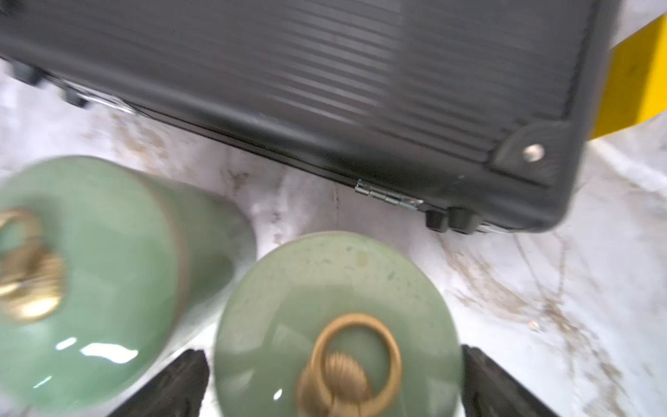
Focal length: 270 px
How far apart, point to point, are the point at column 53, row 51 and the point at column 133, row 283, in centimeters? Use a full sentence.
The 3D distance between the point at column 53, row 51 and the point at column 133, row 283 comes to 12 cm.

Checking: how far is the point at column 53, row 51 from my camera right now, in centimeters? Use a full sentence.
The point at column 53, row 51 sits 12 cm from the camera.

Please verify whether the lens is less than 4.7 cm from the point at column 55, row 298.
no

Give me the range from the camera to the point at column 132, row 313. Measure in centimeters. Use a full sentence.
In camera coordinates, the point at column 132, row 313 has a depth of 8 cm.

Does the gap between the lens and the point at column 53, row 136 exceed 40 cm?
no

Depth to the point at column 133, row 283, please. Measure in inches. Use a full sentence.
The range from the camera to the point at column 133, row 283 is 3 in.

